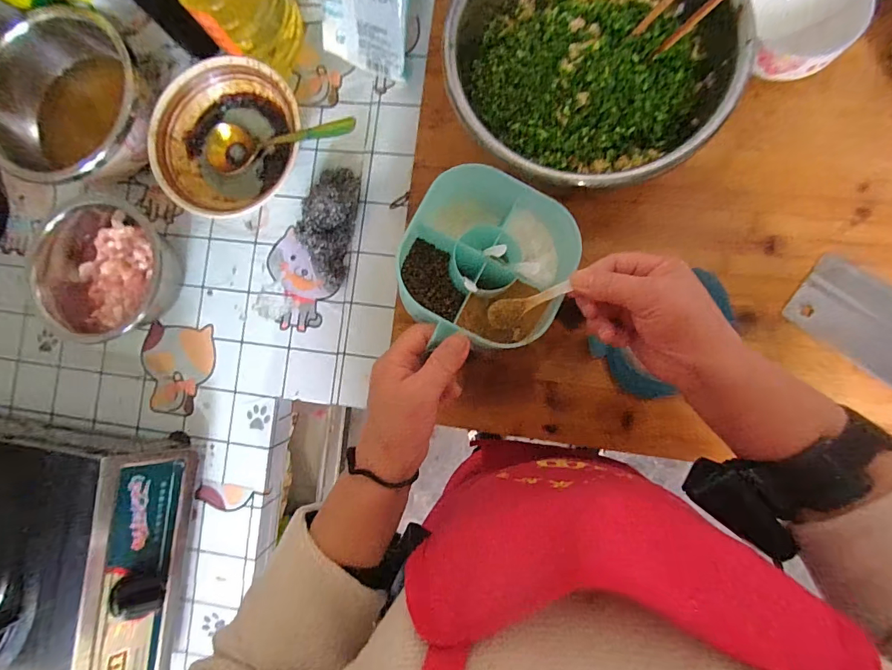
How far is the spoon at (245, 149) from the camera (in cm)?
46.9
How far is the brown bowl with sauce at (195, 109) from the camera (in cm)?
49.1
